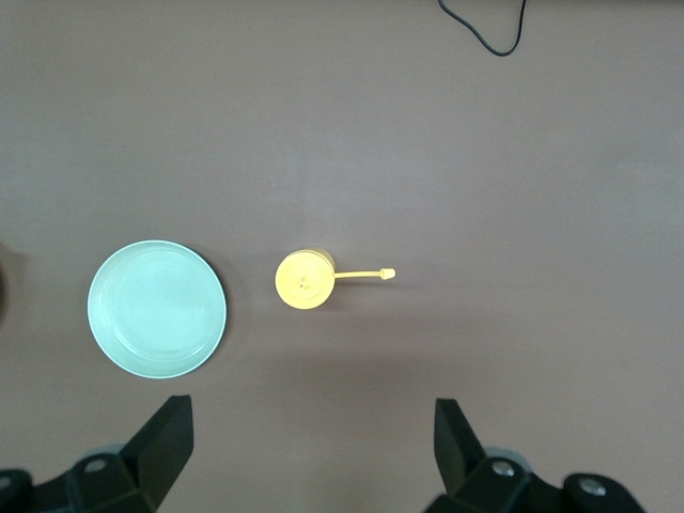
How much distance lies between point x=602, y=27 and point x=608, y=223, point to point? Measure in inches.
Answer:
10.9 in.
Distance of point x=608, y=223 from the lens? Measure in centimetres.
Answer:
59.3 cm.
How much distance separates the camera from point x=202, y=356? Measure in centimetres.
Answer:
59.2 cm.
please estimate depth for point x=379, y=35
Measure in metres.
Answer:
0.582 m.
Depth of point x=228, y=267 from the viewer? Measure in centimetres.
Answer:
60.4 cm.
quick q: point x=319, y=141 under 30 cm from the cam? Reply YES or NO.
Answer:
NO.
